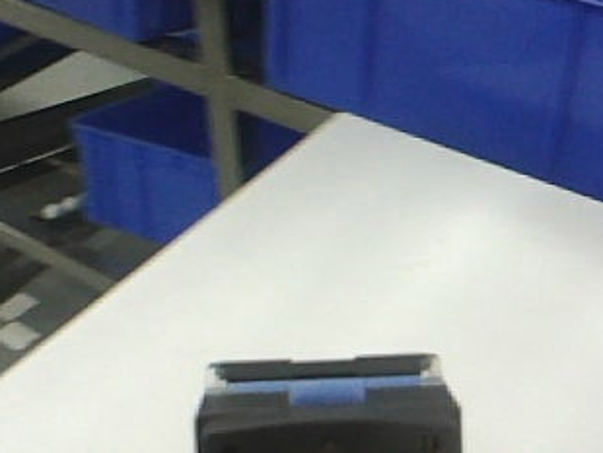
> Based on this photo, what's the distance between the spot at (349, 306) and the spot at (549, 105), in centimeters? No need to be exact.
Estimated: 28 centimeters.
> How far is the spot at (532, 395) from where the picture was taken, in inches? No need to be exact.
The spot at (532, 395) sits about 23 inches away.
